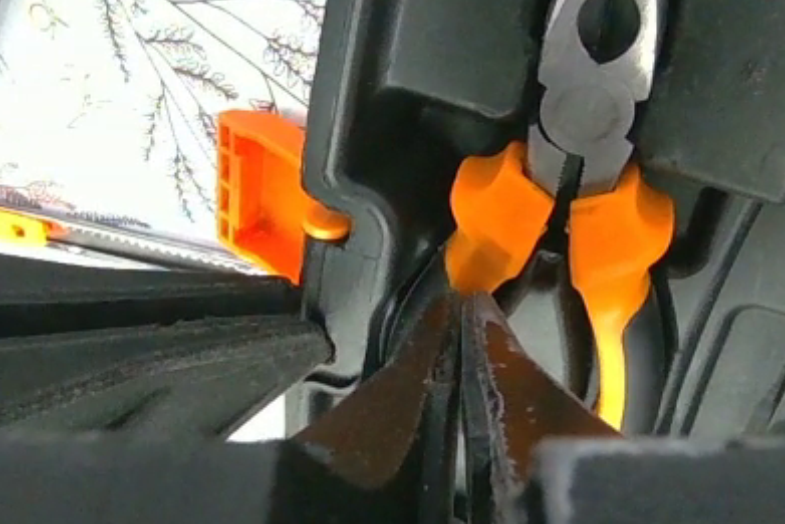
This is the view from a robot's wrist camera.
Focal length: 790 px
Would the pliers at [605, 29] lead if the pliers at [605, 29] and the orange latch at [270, 213] got reeled in toward the camera together?
Yes.
If the only one of the pliers at [605, 29] and the orange latch at [270, 213] left unmoved is the one nearest the lens, is the orange latch at [270, 213] left unmoved?
No.
If the orange latch at [270, 213] had been mistakenly moved to exactly where the pliers at [605, 29] is, which way would it need to go back in the image, left or right?
Left.
To tow the orange latch at [270, 213] further from the centre of the photo, which side of it should the rope be tied to, left or right?
Left.
